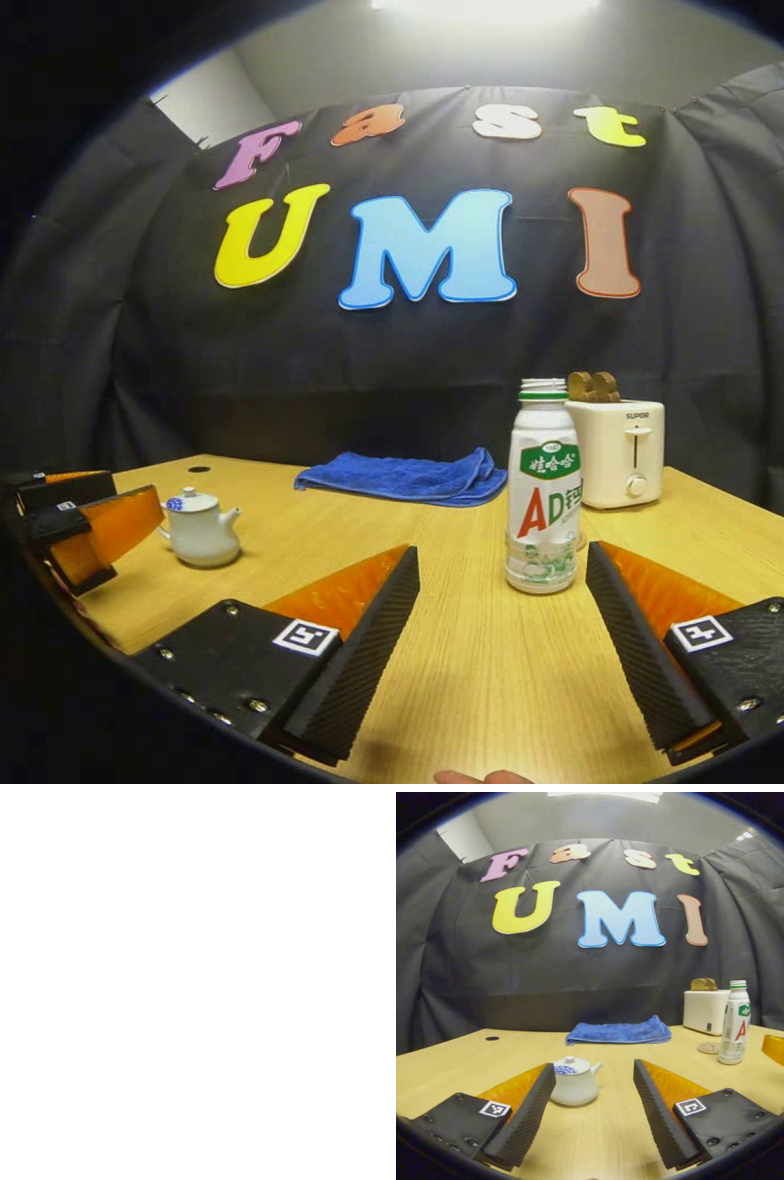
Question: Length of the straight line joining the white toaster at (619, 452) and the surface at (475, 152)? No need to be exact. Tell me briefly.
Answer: Estimated: 76 cm.

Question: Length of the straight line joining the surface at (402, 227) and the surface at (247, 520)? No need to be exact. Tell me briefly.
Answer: Estimated: 63 cm.

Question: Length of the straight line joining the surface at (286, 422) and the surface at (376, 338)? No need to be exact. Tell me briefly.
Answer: Estimated: 29 cm.

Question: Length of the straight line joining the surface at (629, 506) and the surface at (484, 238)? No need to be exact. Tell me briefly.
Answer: Estimated: 59 cm.

